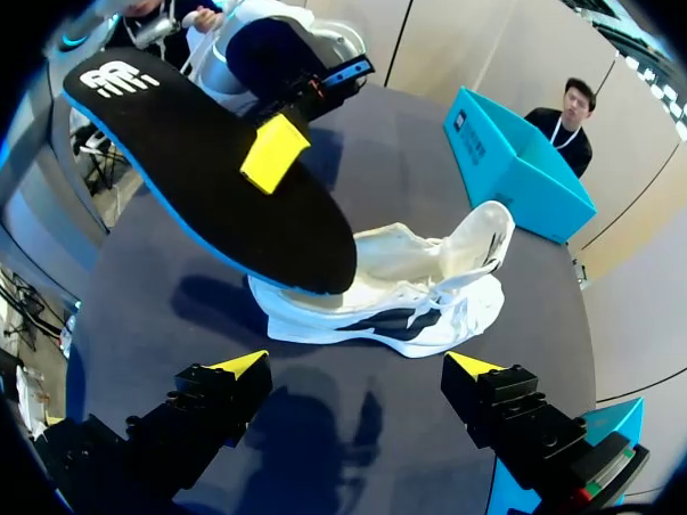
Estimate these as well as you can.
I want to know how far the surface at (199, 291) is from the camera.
25 cm.
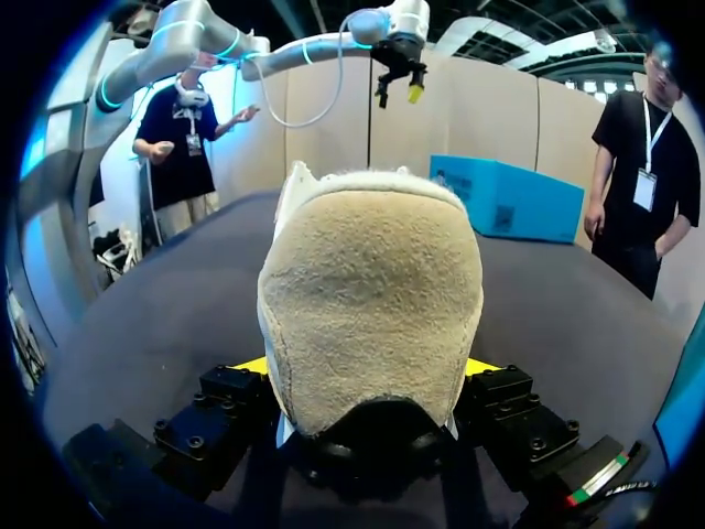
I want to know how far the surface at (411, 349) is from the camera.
6 cm.
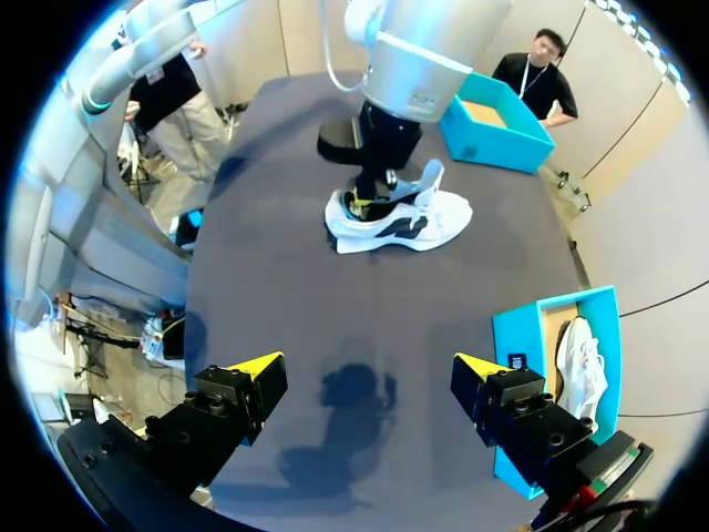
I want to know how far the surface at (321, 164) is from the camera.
51 cm.
